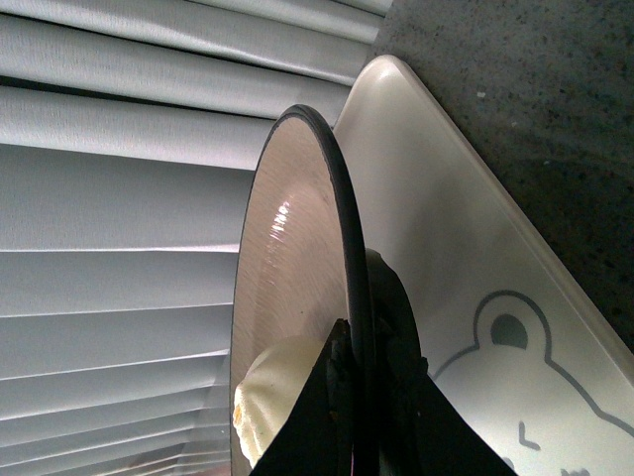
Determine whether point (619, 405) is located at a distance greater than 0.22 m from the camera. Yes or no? No.
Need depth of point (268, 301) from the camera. Around 22.7 cm.
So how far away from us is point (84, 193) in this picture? Around 31.8 cm.
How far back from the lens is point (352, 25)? Around 24.4 cm.
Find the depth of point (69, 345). Around 50.2 cm.
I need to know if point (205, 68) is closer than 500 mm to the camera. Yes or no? Yes.
